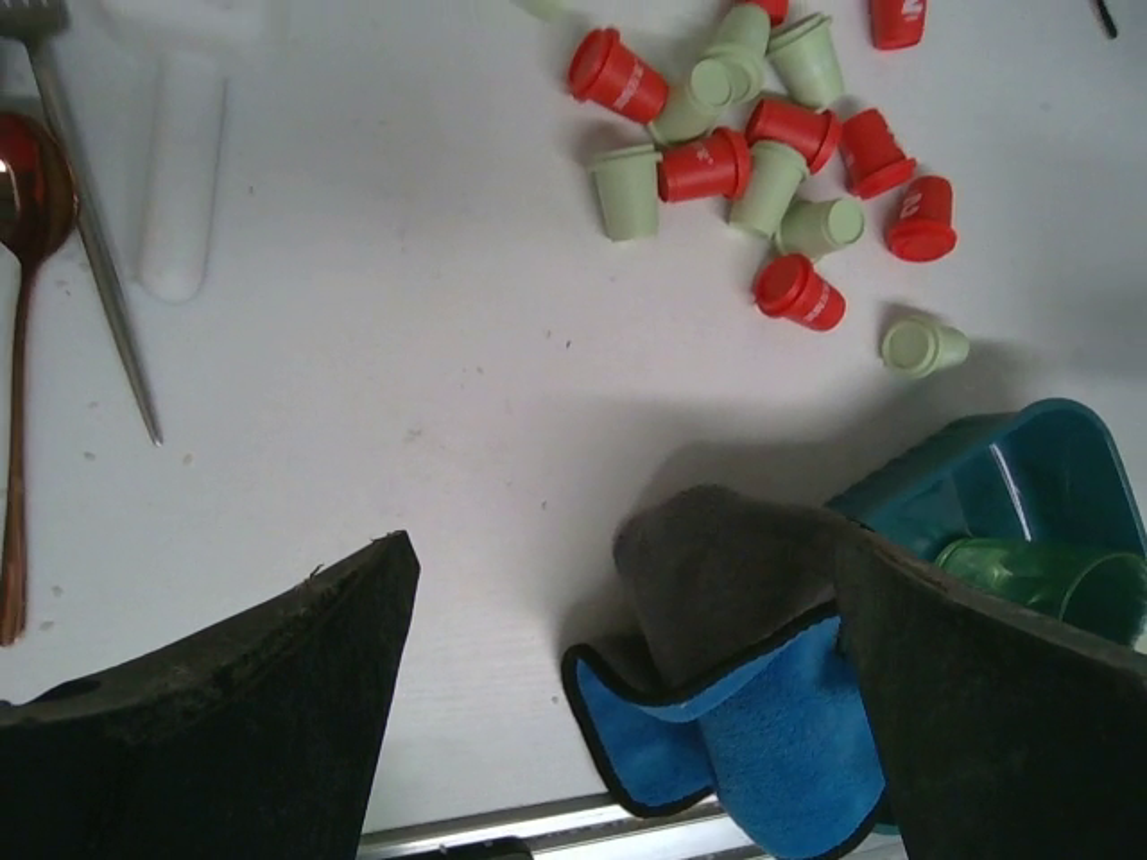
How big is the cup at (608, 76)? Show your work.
Physical span ~ 4.9 cm
Opposite edges: (579, 46), (651, 119)
Span in the image = sqrt((651 - 579)**2 + (119 - 46)**2) = 103 px
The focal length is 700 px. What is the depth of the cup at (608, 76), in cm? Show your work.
Depth = focal length * physical span / span in the image = 700 * 4.9 / 103 = 33.3 cm
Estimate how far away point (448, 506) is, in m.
0.345
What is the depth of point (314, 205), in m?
0.321
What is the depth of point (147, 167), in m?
0.295
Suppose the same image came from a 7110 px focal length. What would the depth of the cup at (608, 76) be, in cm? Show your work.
Depth = focal length * physical span / span in the image = 7110 * 4.9 / 103 = 338.2 cm
